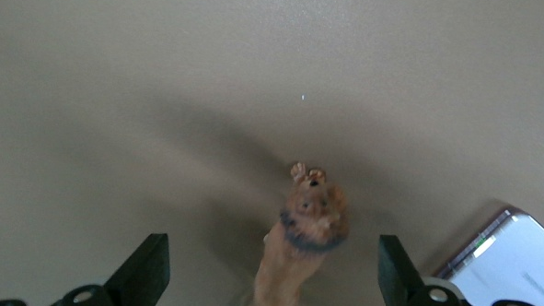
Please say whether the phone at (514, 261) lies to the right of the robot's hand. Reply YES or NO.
YES
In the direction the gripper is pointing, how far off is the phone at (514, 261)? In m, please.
About 0.059 m, forward only.
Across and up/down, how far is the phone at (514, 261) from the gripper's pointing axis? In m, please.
The gripper should go 0.149 m to the right and 0.041 m down.
